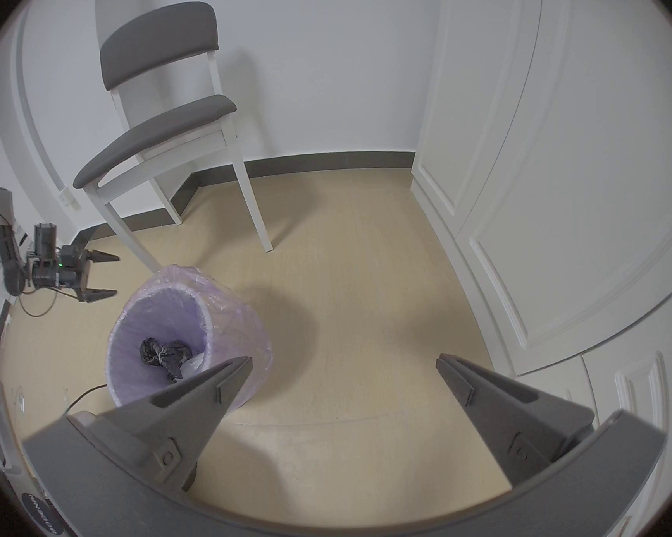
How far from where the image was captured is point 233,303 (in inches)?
11.89

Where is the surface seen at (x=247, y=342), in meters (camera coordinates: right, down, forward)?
(-0.136, 0.113, 0.286)

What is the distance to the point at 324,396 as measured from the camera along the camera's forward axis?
397mm

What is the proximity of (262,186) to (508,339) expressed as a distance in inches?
41.10

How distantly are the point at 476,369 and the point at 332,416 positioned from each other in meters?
0.42

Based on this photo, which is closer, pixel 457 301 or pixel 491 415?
pixel 491 415

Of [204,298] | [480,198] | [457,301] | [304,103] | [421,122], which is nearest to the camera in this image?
[204,298]

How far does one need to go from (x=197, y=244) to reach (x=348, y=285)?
0.58m

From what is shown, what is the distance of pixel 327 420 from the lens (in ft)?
1.21

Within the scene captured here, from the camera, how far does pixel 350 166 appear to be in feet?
3.06

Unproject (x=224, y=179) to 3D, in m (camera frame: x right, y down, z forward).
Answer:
(-0.571, -0.449, 0.895)

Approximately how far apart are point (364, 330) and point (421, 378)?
178 millimetres

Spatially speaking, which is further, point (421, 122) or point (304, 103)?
point (421, 122)

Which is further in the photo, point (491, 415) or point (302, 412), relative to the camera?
point (302, 412)

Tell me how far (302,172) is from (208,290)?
819 mm

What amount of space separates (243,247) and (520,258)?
0.77 meters

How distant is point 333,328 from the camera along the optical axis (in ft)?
1.61

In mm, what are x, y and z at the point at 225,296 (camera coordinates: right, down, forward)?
(-179, 46, 300)

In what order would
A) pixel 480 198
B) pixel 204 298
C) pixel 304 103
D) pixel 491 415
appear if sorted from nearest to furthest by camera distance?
pixel 491 415, pixel 204 298, pixel 480 198, pixel 304 103

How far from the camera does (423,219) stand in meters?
0.72

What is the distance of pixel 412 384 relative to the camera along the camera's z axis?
1.326 feet

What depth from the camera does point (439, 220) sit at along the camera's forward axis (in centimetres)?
63.2

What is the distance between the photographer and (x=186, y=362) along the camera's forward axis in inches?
13.18
